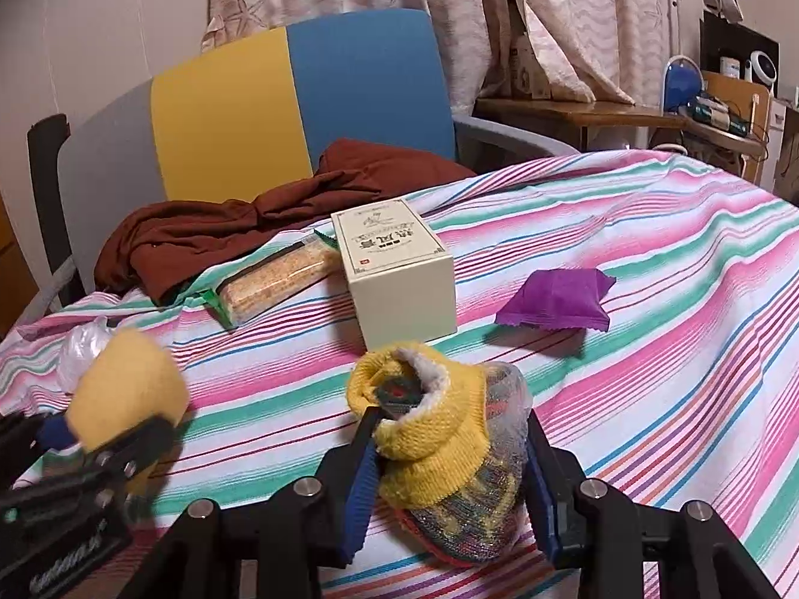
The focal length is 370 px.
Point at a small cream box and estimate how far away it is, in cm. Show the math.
Pixel: (398, 270)
Edge pixels: (348, 284), (452, 258)
Apparent size = √((452 - 348)² + (284 - 258)²) = 107 px
Physical size ≈ 5.1 cm
Distance from the camera = focal length · physical size / apparent size = 370 · 5.1 / 107 = 17.6 cm
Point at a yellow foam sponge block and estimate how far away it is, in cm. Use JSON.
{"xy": [133, 381], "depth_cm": 11.7}
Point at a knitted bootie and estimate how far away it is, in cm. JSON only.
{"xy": [452, 443], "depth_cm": 9.2}
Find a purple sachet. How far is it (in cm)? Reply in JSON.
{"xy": [551, 297], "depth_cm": 17.7}
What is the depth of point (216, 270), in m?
0.256
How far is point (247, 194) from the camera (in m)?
0.741
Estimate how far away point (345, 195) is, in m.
0.337
